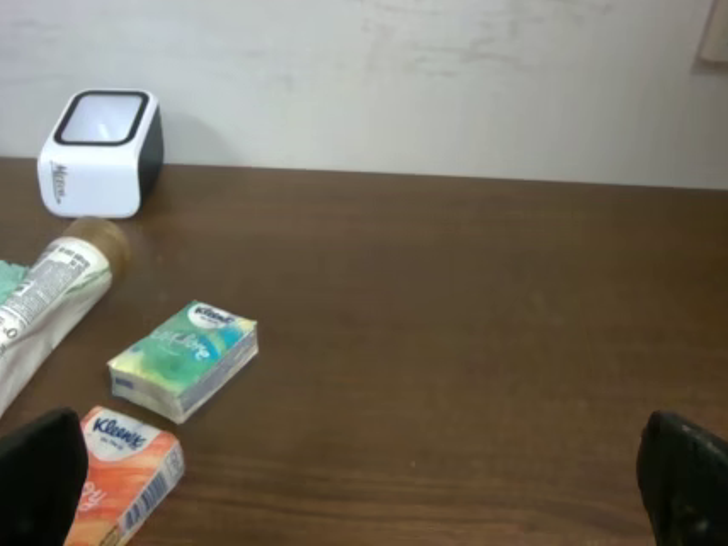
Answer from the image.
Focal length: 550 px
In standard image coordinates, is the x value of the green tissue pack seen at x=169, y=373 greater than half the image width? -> No.
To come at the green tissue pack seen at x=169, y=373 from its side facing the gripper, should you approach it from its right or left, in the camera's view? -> Right.
